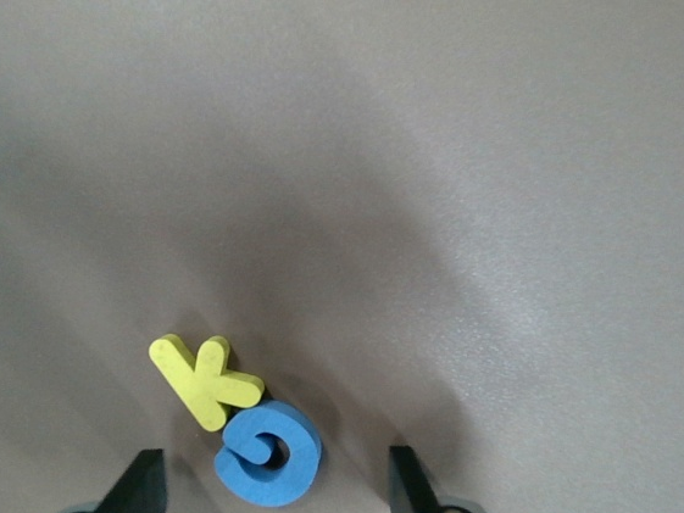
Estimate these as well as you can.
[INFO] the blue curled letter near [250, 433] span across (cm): 3.0
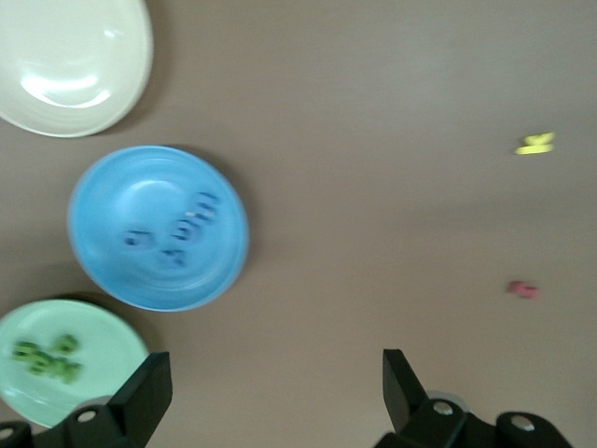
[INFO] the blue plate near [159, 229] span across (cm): 20.4
